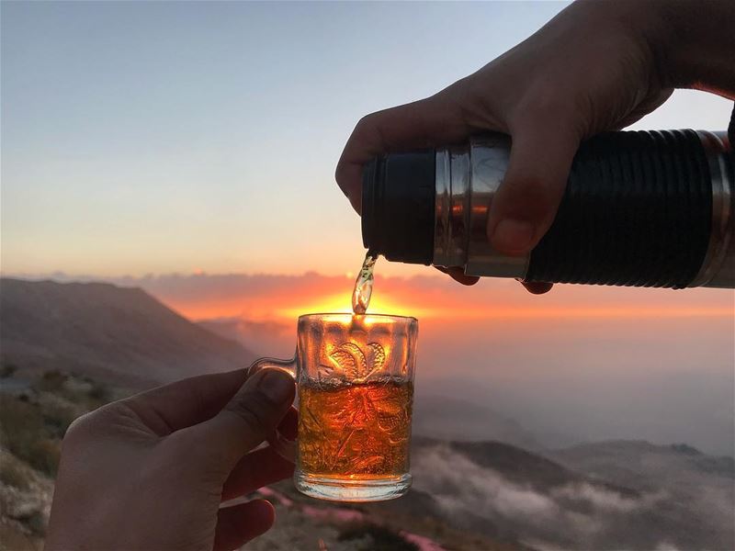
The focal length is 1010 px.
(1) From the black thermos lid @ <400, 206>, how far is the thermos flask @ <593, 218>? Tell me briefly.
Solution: The black thermos lid @ <400, 206> and the thermos flask @ <593, 218> are 96 mm apart.
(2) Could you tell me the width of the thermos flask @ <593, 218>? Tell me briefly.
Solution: From the image, the width of the thermos flask @ <593, 218> is estimated at 70 mm.
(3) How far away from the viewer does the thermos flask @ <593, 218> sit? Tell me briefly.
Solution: The range from the camera to the thermos flask @ <593, 218> is 504 mm.
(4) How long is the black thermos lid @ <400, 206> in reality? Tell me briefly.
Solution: End to end, the black thermos lid @ <400, 206> spans about 54 mm.
